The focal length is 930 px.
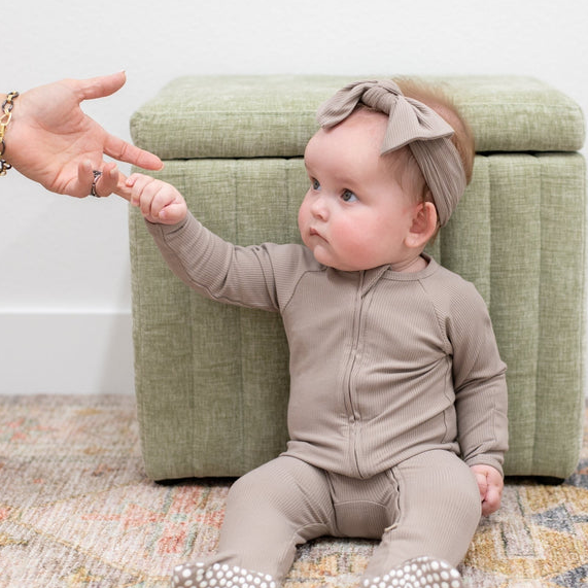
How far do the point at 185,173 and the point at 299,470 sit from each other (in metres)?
0.42

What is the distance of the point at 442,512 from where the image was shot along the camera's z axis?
1.09 m

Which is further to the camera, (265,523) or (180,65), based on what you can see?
(180,65)

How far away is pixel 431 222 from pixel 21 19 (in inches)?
36.1

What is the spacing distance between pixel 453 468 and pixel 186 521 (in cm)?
37

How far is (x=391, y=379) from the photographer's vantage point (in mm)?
1184

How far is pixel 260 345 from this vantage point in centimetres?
131

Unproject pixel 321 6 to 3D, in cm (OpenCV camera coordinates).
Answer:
(5, -51, 165)

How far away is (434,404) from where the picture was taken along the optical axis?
1208 mm

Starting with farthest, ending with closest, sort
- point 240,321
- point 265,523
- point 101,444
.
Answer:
1. point 101,444
2. point 240,321
3. point 265,523

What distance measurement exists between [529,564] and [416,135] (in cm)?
53

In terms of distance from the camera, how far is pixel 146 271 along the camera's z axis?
4.22 ft

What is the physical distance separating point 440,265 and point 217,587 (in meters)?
0.53

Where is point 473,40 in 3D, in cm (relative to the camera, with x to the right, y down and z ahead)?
(32, -45, 165)

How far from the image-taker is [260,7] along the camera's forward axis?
1655mm

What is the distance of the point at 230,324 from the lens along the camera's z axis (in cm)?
130

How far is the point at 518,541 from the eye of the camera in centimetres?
119

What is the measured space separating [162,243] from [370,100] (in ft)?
1.03

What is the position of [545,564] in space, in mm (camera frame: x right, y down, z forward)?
(304, 328, 1122)

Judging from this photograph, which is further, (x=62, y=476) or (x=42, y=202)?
(x=42, y=202)

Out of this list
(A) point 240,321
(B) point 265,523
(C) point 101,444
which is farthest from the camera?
(C) point 101,444

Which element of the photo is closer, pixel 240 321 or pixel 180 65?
pixel 240 321

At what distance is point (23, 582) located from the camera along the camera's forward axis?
1085 mm
